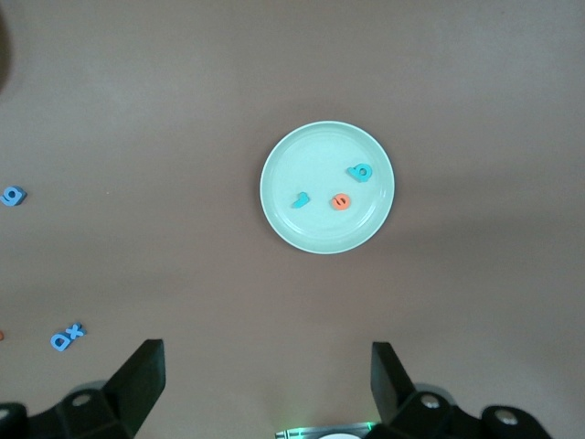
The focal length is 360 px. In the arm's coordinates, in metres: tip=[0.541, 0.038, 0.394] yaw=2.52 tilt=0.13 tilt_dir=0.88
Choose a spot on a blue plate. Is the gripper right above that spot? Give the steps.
Blue plate: at (312, 166)
Spot straight below the gripper: (287, 198)
Error right in the picture: about 0.037 m
Error up in the picture: about 0.048 m
Picture right, in the arm's axes = (cos(yaw), sin(yaw)) = (cos(2.52), sin(2.52)) = (-0.813, 0.582)
Picture up, in the arm's axes = (-sin(yaw), cos(yaw)) = (-0.582, -0.813)
Move = error right * picture right + error up * picture up = 0.037 * (-0.813, 0.582) + 0.048 * (-0.582, -0.813) = (-0.058, -0.017) m
New position = tip + move = (0.541, 0.038) + (-0.058, -0.017) = (0.483, 0.021) m
Length of the move = sqrt((-0.058)^2 + (-0.017)^2) = 0.060 m
Lined up (within 0.02 m)? 0.060 >= 0.02, so no
